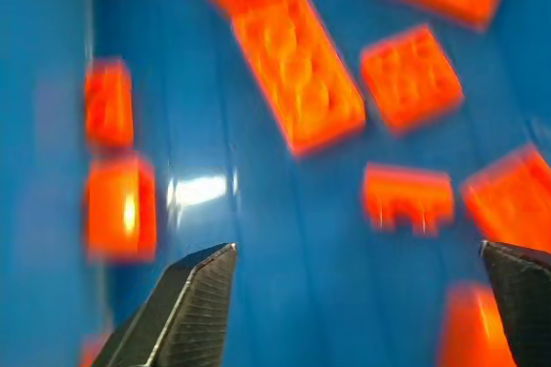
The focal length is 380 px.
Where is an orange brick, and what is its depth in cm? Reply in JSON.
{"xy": [413, 83], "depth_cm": 15.6}
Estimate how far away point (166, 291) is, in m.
0.071
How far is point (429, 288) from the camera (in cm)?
14.1
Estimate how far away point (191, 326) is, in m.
0.070
